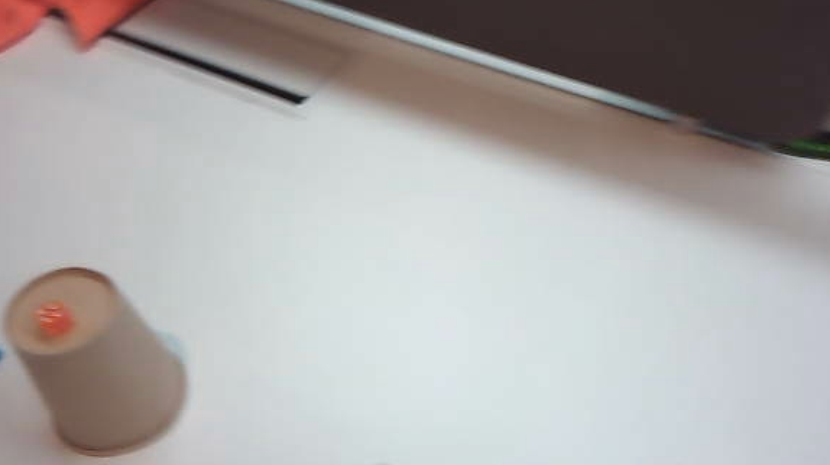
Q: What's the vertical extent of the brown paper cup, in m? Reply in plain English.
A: As it sits, the brown paper cup is 0.090 metres tall.
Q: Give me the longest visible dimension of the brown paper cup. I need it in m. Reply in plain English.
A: Judging from the image, the brown paper cup is about 0.113 metres long.
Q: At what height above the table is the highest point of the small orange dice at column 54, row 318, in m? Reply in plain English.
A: The top of the small orange dice at column 54, row 318 is 0.094 metres above the table.
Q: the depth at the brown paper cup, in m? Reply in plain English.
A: The brown paper cup appears at a camera distance of 0.350 metres.
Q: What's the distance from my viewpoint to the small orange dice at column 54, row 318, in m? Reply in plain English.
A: The small orange dice at column 54, row 318 is at a depth of 0.325 metres.
